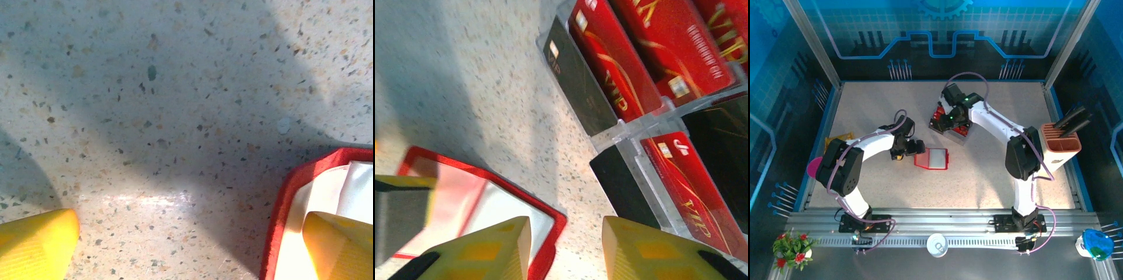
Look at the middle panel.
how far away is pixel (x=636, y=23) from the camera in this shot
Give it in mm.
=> 132 mm
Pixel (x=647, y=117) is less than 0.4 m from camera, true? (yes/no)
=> Yes
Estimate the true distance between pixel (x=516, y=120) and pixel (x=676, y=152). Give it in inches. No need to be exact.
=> 5 in
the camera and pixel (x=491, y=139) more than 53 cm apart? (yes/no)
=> No
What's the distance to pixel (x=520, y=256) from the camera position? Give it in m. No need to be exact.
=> 0.07 m
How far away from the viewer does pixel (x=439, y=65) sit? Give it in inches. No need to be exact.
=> 9 in
